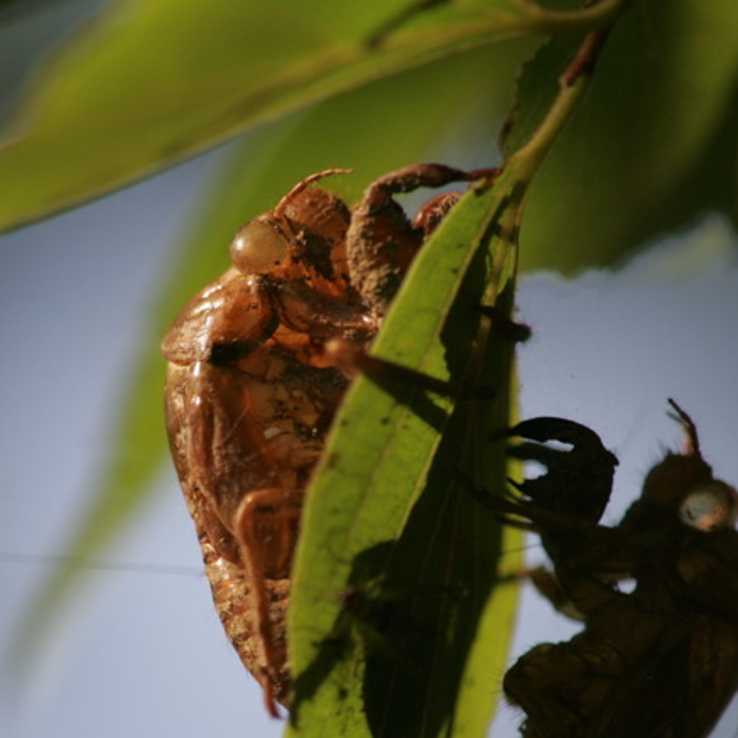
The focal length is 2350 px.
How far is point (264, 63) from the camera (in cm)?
9.6
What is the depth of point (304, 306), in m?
0.125
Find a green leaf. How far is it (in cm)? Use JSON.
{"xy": [412, 581], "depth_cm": 11.4}
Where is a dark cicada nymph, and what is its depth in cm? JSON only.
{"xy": [612, 664], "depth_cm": 12.4}
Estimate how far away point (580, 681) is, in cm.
12.3
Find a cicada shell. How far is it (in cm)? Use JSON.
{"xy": [282, 387], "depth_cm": 12.5}
